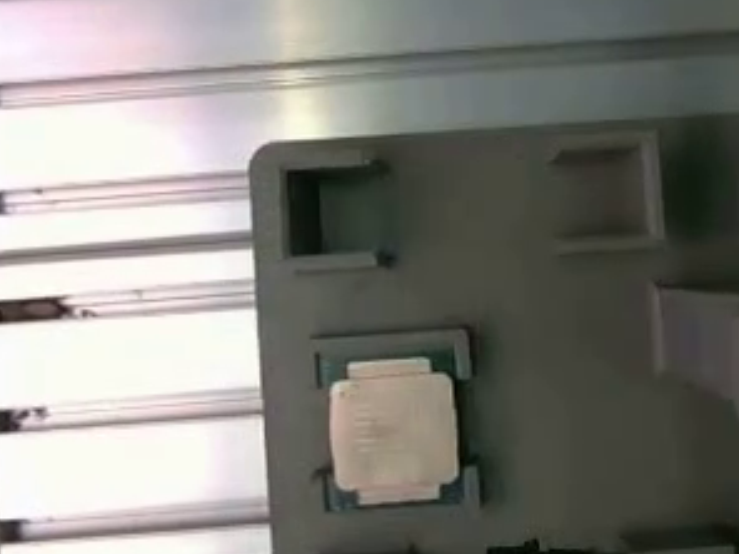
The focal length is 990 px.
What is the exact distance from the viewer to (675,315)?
31.9 centimetres

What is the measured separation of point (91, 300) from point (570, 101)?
189mm

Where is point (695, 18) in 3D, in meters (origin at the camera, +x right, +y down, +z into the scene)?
(0.120, -0.095, 0.348)

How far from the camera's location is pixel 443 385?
34.0 cm

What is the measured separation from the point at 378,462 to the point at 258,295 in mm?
73

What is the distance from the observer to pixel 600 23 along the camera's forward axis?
35.2 cm

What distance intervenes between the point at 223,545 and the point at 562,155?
7.30 inches

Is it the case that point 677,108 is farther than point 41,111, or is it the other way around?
point 41,111

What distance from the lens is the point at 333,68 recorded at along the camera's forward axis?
362mm

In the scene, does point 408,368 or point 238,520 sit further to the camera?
point 238,520

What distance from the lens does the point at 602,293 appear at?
13.73 inches

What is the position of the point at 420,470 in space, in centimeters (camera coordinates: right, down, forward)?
(1.8, 6.6, 34.2)

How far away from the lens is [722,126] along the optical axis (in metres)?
0.343

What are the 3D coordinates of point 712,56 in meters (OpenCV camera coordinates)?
(0.126, -0.081, 0.349)

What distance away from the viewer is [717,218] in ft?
1.129

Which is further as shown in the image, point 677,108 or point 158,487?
point 158,487

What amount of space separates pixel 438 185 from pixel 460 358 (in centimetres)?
6.2

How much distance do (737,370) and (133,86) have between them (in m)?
0.243

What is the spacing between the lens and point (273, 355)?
1.181 ft

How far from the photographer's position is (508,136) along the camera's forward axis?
1.148 feet

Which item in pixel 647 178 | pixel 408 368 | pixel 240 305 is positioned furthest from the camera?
pixel 240 305

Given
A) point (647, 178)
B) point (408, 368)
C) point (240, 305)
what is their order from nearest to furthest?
point (647, 178)
point (408, 368)
point (240, 305)

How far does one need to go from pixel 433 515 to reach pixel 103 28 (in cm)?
21.3
